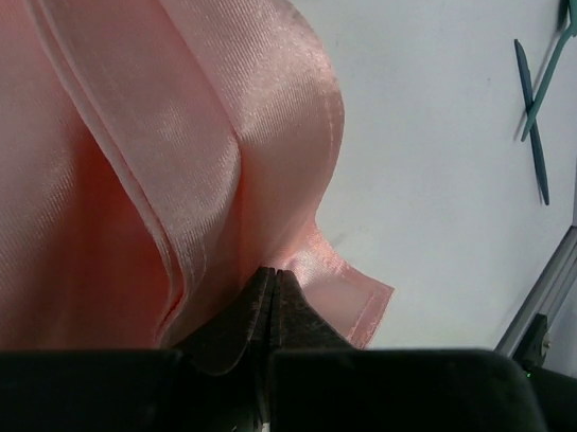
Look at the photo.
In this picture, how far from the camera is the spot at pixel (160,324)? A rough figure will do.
It's 12 cm away.

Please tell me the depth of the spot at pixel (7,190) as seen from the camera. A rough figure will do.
I'd say 9 cm.

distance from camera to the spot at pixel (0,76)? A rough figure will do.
About 9 cm.

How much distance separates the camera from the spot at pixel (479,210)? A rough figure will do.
The spot at pixel (479,210) sits about 30 cm away.

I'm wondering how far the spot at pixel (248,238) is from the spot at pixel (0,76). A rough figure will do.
They're about 8 cm apart.

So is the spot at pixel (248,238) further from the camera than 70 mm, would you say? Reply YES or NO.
YES.

